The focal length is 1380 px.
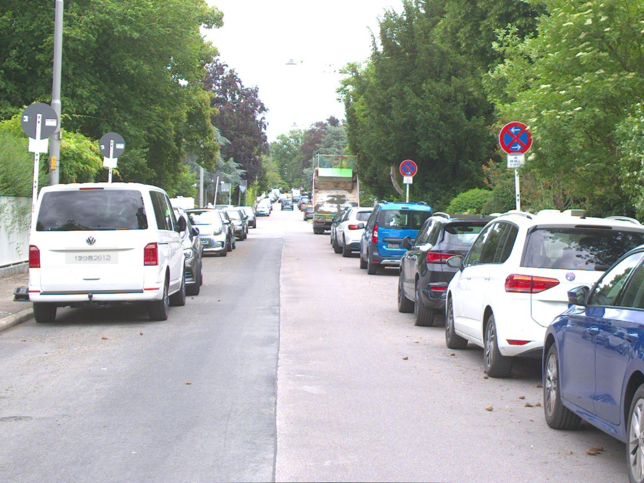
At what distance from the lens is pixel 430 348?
1653cm

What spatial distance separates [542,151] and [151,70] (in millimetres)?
16196

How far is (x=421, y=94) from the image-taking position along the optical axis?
56.9 meters

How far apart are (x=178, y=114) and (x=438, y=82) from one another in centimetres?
2051

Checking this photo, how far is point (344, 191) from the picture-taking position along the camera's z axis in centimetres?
7594

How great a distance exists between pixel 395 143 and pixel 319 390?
4644cm

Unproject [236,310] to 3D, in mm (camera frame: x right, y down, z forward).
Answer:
(-1340, 1072, 21674)

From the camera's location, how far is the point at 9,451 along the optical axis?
8.98 meters

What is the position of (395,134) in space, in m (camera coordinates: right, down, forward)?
(3.09, -4.50, 58.42)

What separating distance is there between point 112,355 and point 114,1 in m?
24.7

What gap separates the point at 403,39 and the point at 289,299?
37.0 metres

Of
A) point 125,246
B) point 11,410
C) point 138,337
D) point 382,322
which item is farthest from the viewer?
point 382,322

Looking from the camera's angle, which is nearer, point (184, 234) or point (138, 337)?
point (138, 337)

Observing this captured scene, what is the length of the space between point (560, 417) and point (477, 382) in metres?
2.96

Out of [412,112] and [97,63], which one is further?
[412,112]

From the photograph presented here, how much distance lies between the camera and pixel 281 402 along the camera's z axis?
1141 centimetres

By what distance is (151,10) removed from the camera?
118ft

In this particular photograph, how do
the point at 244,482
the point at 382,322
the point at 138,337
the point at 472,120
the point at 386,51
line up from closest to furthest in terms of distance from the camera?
1. the point at 244,482
2. the point at 138,337
3. the point at 382,322
4. the point at 472,120
5. the point at 386,51

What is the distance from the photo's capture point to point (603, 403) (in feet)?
29.1

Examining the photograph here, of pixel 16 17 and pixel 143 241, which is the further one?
pixel 16 17

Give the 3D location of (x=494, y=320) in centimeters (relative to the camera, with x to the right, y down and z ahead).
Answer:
(176, 80, 1410)

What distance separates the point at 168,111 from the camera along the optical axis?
4789 centimetres

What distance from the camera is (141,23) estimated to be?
120ft
